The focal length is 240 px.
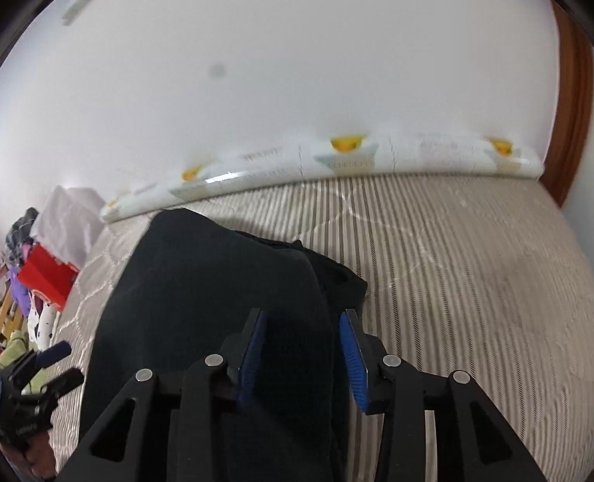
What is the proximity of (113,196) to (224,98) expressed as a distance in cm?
37.0

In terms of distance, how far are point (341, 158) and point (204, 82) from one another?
0.238 m

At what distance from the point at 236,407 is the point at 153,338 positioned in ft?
0.367

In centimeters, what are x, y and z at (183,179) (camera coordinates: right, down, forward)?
(-19.2, -10.6, 36.5)

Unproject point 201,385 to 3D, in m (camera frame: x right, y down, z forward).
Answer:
(-0.030, 0.044, 0.059)

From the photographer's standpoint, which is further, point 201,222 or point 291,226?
point 291,226

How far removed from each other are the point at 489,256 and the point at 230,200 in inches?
13.45

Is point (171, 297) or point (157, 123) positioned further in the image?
point (157, 123)

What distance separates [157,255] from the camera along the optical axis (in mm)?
201

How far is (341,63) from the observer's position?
0.839ft

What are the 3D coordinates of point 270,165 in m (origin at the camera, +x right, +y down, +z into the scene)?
(-0.038, -0.108, 0.332)

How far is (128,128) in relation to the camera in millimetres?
331

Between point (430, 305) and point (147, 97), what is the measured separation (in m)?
0.486

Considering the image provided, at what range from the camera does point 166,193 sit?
37.7 centimetres

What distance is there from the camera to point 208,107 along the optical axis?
12.33 inches

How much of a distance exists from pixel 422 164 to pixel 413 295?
0.199 m

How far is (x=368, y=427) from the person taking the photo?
124 mm

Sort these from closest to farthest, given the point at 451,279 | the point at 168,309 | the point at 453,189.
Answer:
the point at 168,309
the point at 451,279
the point at 453,189

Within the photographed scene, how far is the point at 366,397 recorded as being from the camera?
61mm

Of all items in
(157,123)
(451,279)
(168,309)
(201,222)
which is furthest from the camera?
(157,123)

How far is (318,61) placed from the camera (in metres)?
0.258

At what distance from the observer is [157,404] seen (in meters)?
0.053

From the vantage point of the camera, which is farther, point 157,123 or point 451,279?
point 157,123
